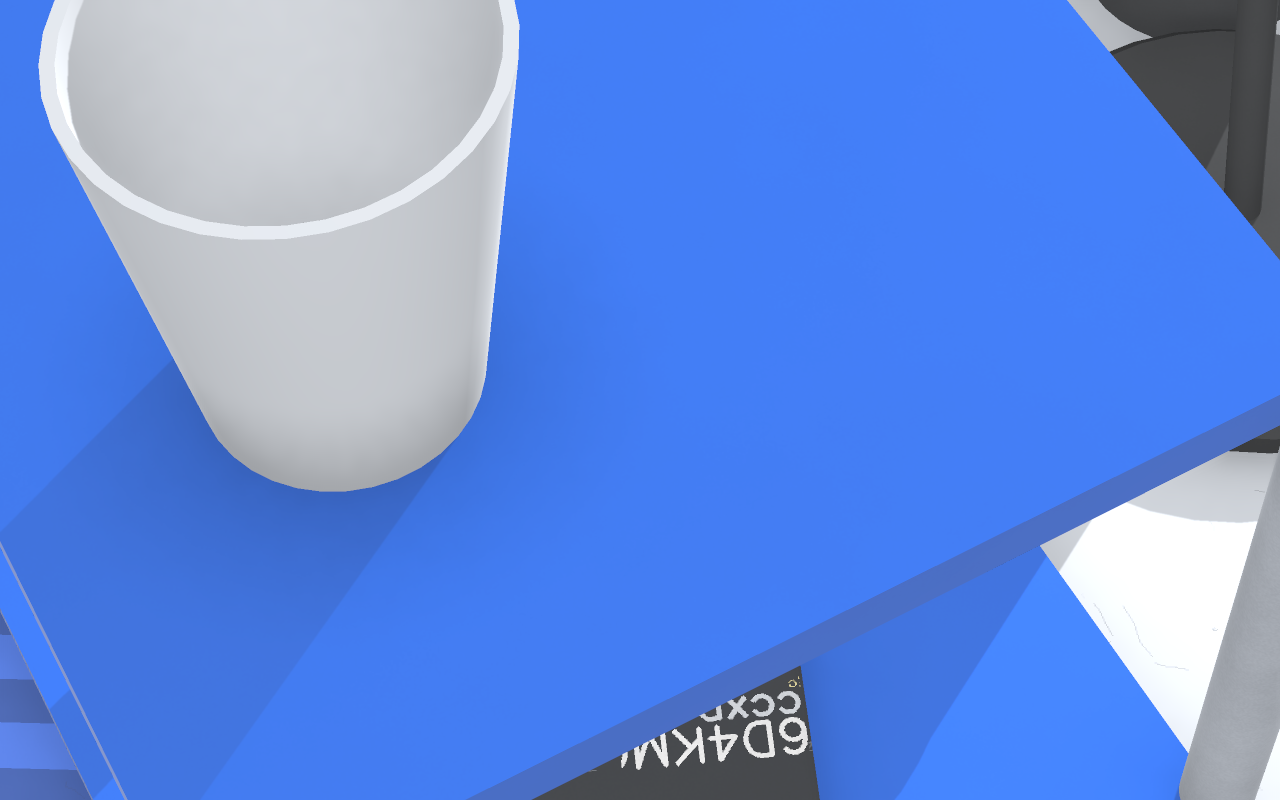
estimated depth of the cup at (x=291, y=140)	63.8 cm
the spot at pixel (x=1211, y=281) range from camera	66.1 cm
direct distance the spot at pixel (x=889, y=683)–the cup at (x=291, y=140)	29.6 cm
measured distance the spot at pixel (x=323, y=49) to the spot at pixel (x=837, y=454)	13.8 cm
